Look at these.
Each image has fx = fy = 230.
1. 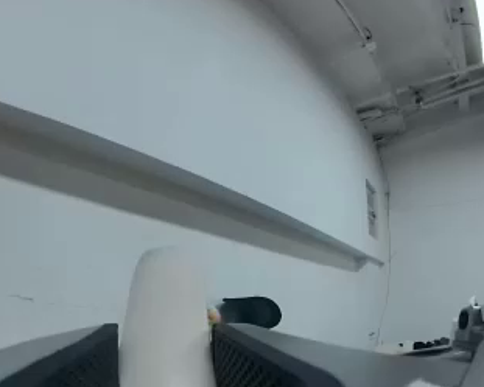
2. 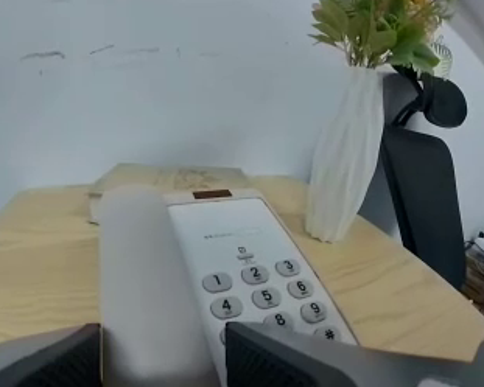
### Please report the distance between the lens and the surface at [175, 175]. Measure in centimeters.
Somewhere near 36.5 cm.

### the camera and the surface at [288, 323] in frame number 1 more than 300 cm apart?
no

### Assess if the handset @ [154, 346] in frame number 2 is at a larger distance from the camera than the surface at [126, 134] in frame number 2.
no

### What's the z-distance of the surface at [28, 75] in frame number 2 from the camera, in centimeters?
Estimated at 28.6 cm.

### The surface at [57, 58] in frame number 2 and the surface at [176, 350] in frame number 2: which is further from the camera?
the surface at [57, 58] in frame number 2

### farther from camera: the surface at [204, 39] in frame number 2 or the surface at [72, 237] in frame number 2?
The surface at [204, 39] in frame number 2 is deeper.

